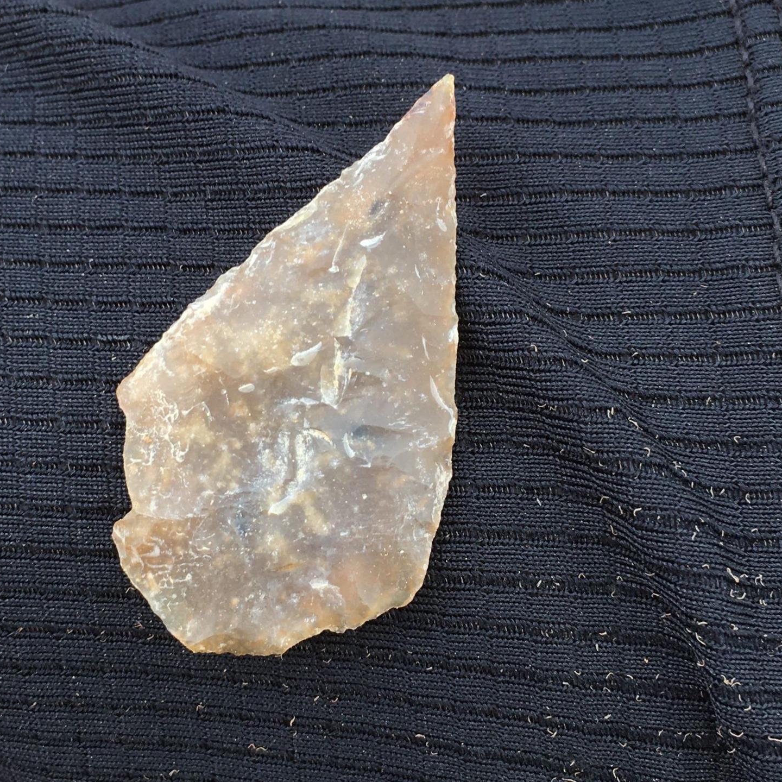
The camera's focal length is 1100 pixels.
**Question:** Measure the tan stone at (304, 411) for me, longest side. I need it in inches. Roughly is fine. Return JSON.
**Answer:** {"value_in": 2}

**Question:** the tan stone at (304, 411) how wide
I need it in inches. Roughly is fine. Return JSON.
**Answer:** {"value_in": 1}

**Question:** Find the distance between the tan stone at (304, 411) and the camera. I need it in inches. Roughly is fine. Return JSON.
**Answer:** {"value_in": 4}

